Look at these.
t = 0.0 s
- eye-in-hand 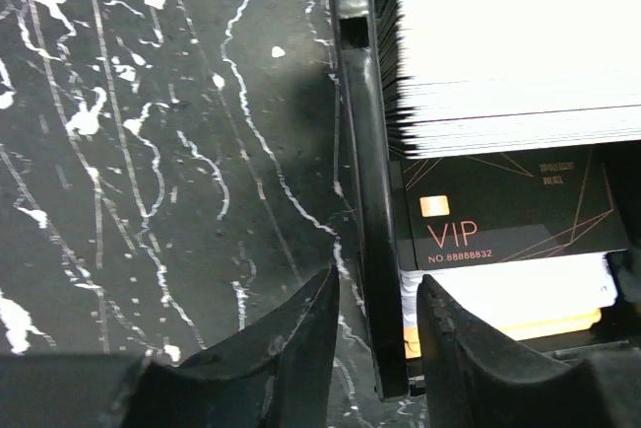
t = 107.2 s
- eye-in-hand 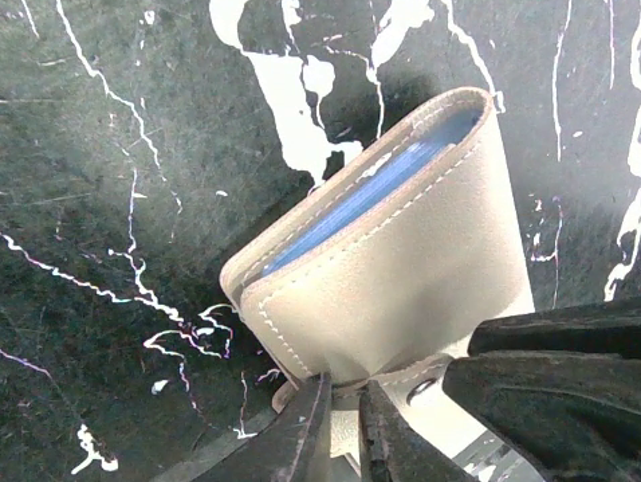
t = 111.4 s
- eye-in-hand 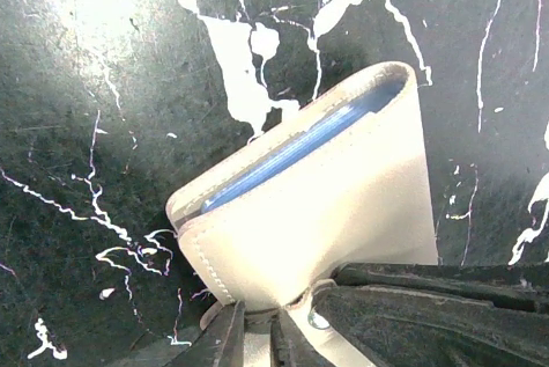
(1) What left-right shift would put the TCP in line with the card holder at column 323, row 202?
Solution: 0.7 in right
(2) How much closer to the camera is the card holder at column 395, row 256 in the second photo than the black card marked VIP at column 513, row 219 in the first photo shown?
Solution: 1.9 in
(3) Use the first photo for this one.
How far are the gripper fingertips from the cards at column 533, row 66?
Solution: about 3.4 in
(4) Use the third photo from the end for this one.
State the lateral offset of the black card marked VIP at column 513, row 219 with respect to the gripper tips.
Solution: 2.2 in right
